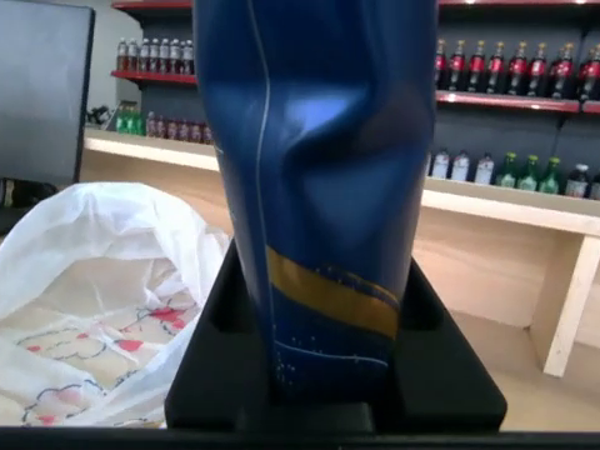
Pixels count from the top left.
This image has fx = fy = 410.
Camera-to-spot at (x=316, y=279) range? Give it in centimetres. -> Estimated at 6.0 cm.
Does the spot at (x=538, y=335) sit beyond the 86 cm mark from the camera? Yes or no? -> no
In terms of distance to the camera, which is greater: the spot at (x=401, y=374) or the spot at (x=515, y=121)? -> The spot at (x=515, y=121) lies farther out.
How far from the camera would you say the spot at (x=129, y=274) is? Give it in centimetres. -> About 53.6 cm from the camera.
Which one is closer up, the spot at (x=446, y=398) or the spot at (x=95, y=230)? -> The spot at (x=446, y=398) is nearer the lens.
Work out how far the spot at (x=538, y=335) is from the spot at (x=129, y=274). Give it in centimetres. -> Around 51.1 cm.
